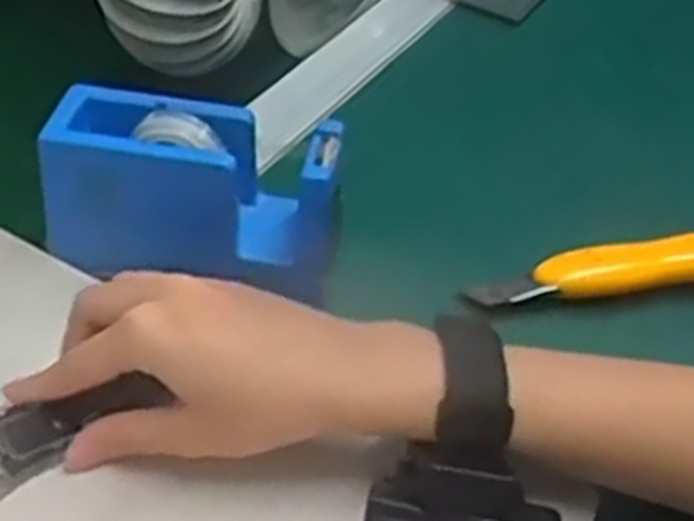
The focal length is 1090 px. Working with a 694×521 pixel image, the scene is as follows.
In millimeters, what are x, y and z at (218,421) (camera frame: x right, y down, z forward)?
(-47, 60, 407)

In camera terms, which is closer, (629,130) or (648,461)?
(648,461)

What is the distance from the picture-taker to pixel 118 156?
0.471 meters

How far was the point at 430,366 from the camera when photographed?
39.7cm

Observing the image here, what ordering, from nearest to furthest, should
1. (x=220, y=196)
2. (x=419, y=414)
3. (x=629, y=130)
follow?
(x=419, y=414), (x=220, y=196), (x=629, y=130)

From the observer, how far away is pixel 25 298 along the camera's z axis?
478 millimetres

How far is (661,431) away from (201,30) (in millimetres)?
289

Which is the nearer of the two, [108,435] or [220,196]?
[108,435]

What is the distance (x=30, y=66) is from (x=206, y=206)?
359 millimetres

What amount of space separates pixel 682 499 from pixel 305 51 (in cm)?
36.1

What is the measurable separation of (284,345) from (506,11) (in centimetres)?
36.1

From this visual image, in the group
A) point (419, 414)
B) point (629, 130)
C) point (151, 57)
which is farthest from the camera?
point (629, 130)

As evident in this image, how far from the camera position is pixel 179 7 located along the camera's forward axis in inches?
20.07

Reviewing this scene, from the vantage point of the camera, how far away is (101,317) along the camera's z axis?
1.435ft

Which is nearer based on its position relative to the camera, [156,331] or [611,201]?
[156,331]

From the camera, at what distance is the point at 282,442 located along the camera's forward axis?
409 mm

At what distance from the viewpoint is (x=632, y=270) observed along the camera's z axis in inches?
20.23

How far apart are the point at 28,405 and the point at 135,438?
0.053 m

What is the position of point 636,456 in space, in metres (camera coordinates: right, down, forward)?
(0.107, 0.072, 0.400)

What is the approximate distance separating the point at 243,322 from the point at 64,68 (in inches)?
17.16

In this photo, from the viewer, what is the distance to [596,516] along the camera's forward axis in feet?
1.398

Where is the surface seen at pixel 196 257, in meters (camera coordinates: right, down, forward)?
(-0.069, -0.002, 0.502)

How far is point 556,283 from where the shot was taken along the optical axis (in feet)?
1.668
